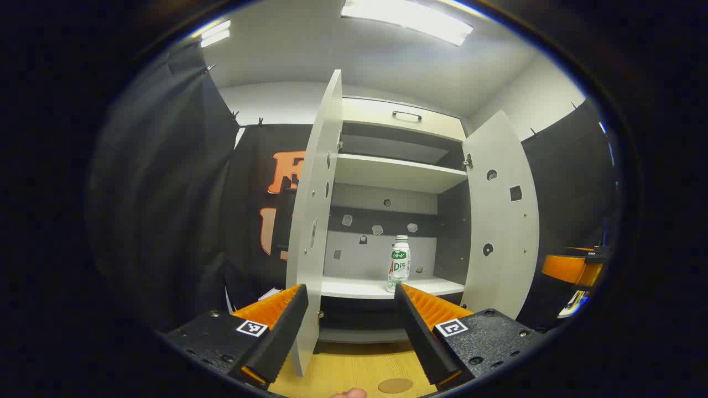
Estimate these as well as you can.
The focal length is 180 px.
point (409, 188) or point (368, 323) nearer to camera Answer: point (368, 323)
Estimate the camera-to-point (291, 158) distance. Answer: 39.5 in
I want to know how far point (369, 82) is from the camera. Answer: 69.9 in
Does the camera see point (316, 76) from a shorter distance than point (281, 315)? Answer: no
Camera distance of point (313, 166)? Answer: 9.8 in
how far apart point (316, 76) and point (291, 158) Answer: 60.8 in
